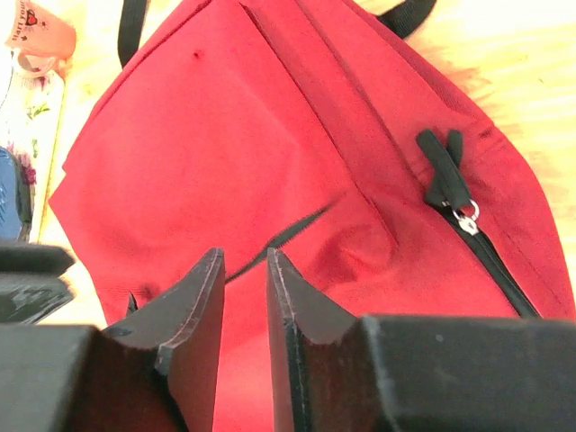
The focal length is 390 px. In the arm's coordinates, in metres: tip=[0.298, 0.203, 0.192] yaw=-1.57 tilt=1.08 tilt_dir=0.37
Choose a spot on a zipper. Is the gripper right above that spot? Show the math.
Zipper: pixel (448, 195)
Spot straight below the gripper: (309, 256)
Offset right in the image: about 0.064 m
Offset up in the image: about 0.031 m
Image right, in the arm's axes = (cos(yaw), sin(yaw)) = (cos(-1.57), sin(-1.57)) = (0.001, -1.000)
Image up, in the arm's axes = (-sin(yaw), cos(yaw)) = (1.000, 0.001)
Move = offset right * image right + offset up * image up = 0.064 * (0.001, -1.000) + 0.031 * (1.000, 0.001) = (0.031, -0.064) m
Target = tip + move = (0.298, 0.203) + (0.031, -0.064) = (0.329, 0.139) m
Length of the move = sqrt(0.031^2 + (-0.064)^2) = 0.071 m
Lined up (within 0.02 m)? 0.071 >= 0.02, so no
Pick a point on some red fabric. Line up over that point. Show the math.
Red fabric: pixel (263, 112)
Spot straight below the gripper: (309, 256)
Offset right in the image: about -0.023 m
Offset up in the image: about 0.081 m
Image right, in the arm's axes = (cos(yaw), sin(yaw)) = (cos(-1.57), sin(-1.57)) = (0.001, -1.000)
Image up, in the arm's axes = (-sin(yaw), cos(yaw)) = (1.000, 0.001)
Move = offset right * image right + offset up * image up = -0.023 * (0.001, -1.000) + 0.081 * (1.000, 0.001) = (0.081, 0.023) m
Target = tip + move = (0.298, 0.203) + (0.081, 0.023) = (0.379, 0.226) m
Length of the move = sqrt(0.081^2 + 0.023^2) = 0.084 m
Already lined up (within 0.02 m)? 0.084 >= 0.02, so no
